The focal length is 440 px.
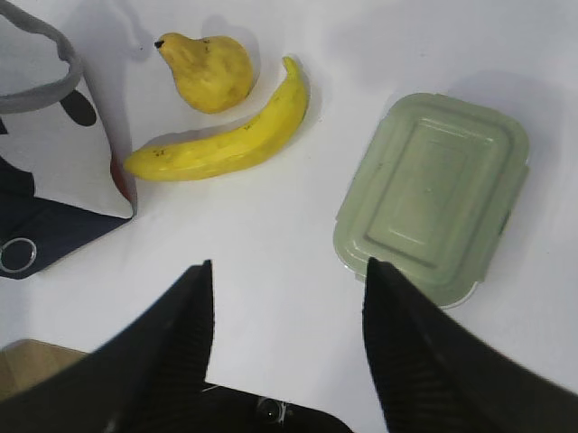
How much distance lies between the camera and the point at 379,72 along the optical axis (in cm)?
40.8

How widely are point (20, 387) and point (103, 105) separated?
12.03 inches

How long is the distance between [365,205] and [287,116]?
0.119 meters

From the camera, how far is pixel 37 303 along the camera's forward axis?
0.465 m

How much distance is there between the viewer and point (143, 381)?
0.068m

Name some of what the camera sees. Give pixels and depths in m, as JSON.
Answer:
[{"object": "lunch box", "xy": [432, 197], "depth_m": 0.311}]

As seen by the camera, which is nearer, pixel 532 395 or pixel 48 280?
pixel 532 395

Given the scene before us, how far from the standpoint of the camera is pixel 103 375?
0.228 feet

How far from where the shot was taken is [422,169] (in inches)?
12.49

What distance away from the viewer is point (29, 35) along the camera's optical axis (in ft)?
1.257

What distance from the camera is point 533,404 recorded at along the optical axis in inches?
2.41

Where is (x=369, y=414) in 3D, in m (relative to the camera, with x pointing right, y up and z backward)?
(0.061, -0.167, -0.348)

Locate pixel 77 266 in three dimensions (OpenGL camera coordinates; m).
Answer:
(-0.221, -0.069, -0.461)

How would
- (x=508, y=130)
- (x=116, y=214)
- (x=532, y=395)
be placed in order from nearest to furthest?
(x=532, y=395) < (x=508, y=130) < (x=116, y=214)

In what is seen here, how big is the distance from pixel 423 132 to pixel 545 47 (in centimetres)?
14.5

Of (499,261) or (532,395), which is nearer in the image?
(532,395)

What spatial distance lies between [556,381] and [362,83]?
0.282m

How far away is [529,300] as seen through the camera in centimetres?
33.2
